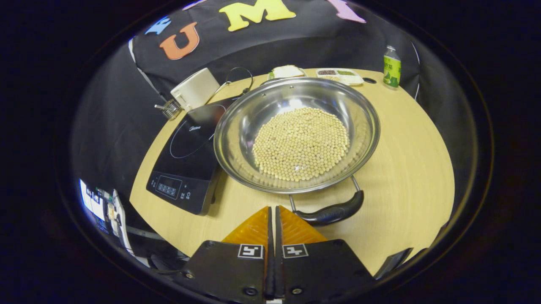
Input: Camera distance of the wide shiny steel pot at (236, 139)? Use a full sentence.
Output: The distance from the camera to the wide shiny steel pot at (236, 139) is 25.9 centimeters.
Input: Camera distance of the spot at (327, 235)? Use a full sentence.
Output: The distance from the camera to the spot at (327, 235) is 15.2 centimeters.
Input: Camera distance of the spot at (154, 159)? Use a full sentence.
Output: The distance from the camera to the spot at (154, 159) is 40.1 centimeters.
